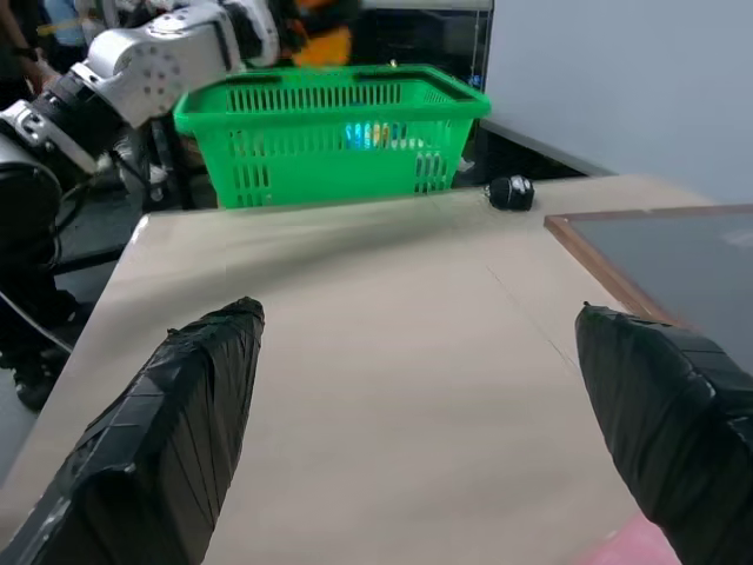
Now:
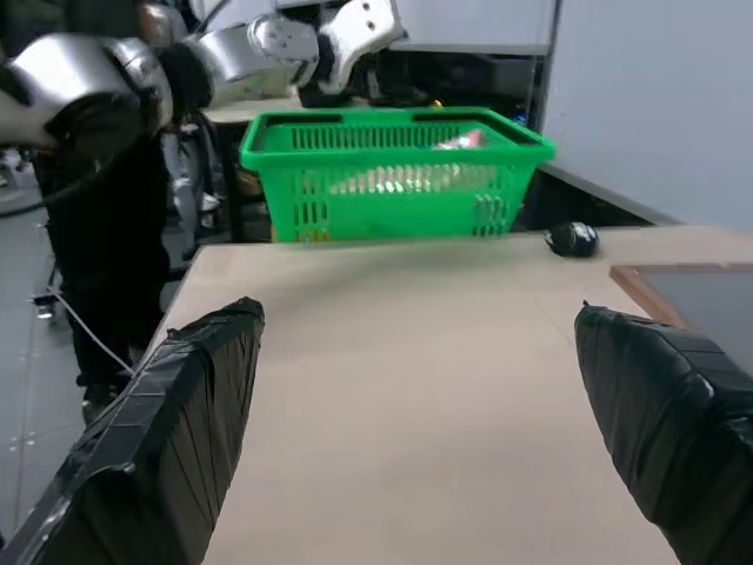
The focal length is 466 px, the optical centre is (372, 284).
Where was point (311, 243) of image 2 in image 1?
[254, 207]
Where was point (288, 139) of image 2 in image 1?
[226, 101]
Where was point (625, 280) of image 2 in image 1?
[559, 231]
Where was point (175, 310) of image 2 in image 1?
[117, 281]
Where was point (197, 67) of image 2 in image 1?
moved
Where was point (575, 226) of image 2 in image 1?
[513, 180]
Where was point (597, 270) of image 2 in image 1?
[533, 222]
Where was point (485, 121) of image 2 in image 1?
[427, 79]
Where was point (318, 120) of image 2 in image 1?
[256, 82]
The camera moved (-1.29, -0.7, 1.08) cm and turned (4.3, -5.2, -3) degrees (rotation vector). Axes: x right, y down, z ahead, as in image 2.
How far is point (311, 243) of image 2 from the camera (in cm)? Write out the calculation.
In image 1: (254, 207)
Lens distortion: small
With the camera's turn undone = (254, 207) rotated by (-4.3, 5.2, 3) degrees = (302, 239)
Parallax in x = 302 - 311 = -9 px, too small to triangulate
Estimated depth: about 63.0 cm
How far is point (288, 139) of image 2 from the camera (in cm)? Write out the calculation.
In image 1: (226, 101)
Lens distortion: small
With the camera's turn undone = (226, 101) rotated by (-4.3, 5.2, 3) degrees = (283, 138)
Parallax in x = 283 - 288 = -5 px, too small to triangulate
Estimated depth: about 78.3 cm
